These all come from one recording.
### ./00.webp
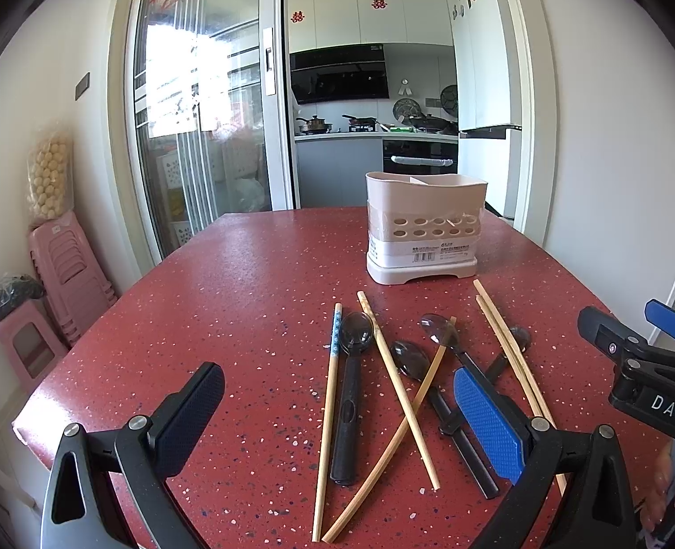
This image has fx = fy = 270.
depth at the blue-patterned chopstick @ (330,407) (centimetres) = 18
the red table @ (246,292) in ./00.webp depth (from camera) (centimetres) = 34
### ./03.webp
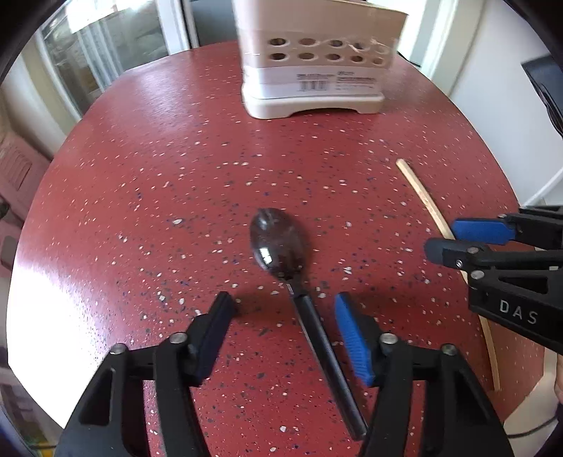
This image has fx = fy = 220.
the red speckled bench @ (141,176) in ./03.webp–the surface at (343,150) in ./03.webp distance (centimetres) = 19
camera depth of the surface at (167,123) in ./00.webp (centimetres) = 71
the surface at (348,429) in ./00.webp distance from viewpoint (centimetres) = 16
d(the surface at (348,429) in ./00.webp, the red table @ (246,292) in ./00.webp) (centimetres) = 24
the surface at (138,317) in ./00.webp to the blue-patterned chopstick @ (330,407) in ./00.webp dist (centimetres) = 30
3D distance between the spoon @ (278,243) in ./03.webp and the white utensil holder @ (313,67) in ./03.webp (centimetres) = 15
